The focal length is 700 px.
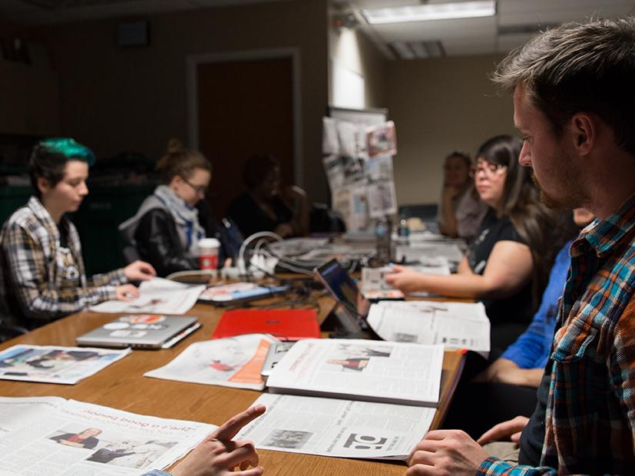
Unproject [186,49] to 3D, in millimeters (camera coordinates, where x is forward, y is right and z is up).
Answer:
(6039, -1146, 1646)

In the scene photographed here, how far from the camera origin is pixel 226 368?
59.9 inches

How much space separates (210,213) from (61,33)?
10.6 feet

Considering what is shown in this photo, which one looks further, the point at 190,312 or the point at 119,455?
the point at 190,312

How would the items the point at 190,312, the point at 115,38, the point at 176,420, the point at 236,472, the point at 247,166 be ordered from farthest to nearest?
the point at 115,38 > the point at 247,166 > the point at 190,312 > the point at 176,420 > the point at 236,472

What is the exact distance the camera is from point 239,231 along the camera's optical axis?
5.02m

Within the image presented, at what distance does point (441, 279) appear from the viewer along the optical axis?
249cm

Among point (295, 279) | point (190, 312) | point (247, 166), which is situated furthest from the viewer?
point (247, 166)

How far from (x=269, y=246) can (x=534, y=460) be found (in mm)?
2434

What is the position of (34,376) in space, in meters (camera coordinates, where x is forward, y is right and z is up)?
(1.44, -0.60, -0.30)

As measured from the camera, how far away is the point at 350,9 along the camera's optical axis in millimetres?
6194

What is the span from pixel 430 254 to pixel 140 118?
3487 millimetres

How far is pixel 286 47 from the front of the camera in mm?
5874

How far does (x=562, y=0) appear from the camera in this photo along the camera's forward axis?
6112 millimetres

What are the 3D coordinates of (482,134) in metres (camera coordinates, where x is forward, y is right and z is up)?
(9.69, 2.18, 1.38)

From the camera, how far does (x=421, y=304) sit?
7.67 feet

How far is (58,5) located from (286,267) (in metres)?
3.92

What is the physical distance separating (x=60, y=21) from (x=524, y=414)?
18.6 ft

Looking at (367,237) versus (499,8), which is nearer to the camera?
(367,237)

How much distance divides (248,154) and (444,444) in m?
5.24

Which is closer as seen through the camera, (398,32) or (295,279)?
(295,279)

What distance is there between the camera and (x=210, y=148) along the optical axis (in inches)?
243

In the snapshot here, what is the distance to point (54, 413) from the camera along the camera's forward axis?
1.22 metres
